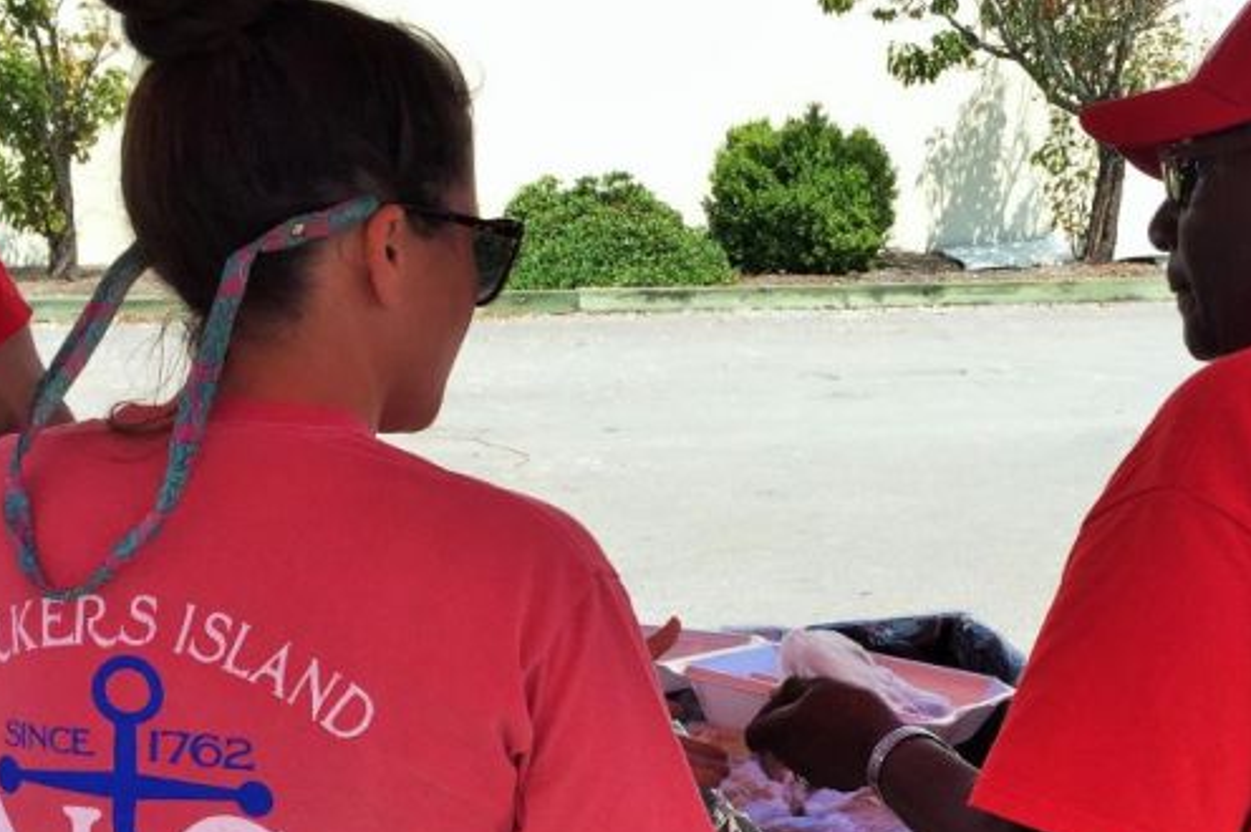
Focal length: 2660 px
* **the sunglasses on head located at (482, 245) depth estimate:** 146 cm
